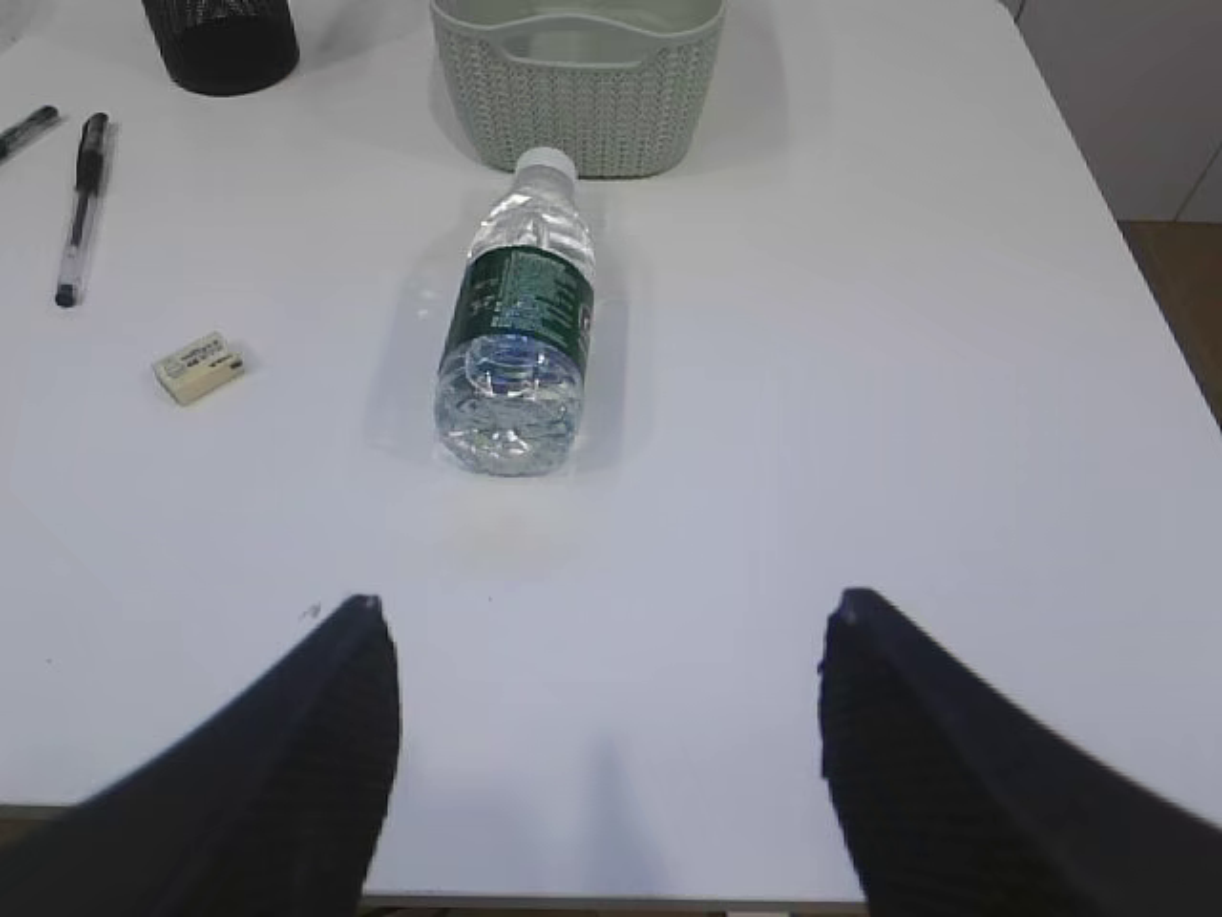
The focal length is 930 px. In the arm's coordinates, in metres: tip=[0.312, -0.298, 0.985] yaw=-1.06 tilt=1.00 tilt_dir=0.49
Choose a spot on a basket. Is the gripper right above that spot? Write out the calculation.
Basket: pixel (579, 86)
Going straight down, the gripper lands at: (576, 866)
Gap right in the picture: about 0.000 m
Gap up in the picture: about 0.348 m
Picture right, in the arm's axes = (cos(yaw), sin(yaw)) = (cos(-1.06), sin(-1.06)) = (0.489, -0.872)
Picture up, in the arm's axes = (-sin(yaw), cos(yaw)) = (0.872, 0.489)
Move = gap right * picture right + gap up * picture up = 0.000 * (0.489, -0.872) + 0.348 * (0.872, 0.489) = (0.303, 0.170) m
New position = tip + move = (0.312, -0.298) + (0.303, 0.170) = (0.615, -0.128) m
Length of the move = sqrt(0.303^2 + 0.170^2) = 0.347 m
Lined up (within 0.02 m)? 0.347 >= 0.02, so no
